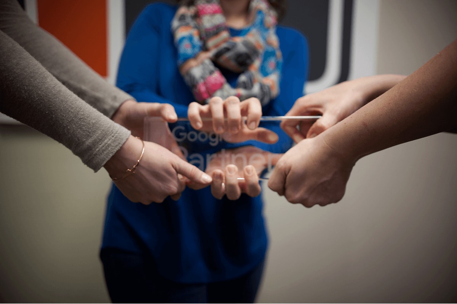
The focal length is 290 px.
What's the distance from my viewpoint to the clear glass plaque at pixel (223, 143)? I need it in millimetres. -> 401 millimetres
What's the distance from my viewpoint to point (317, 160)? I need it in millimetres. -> 383 millimetres
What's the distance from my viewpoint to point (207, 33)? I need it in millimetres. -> 516 millimetres
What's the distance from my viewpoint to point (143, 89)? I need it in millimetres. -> 503 millimetres
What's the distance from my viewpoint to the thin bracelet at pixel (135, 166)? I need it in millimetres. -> 370 millimetres
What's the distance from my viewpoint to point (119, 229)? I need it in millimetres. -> 473 millimetres
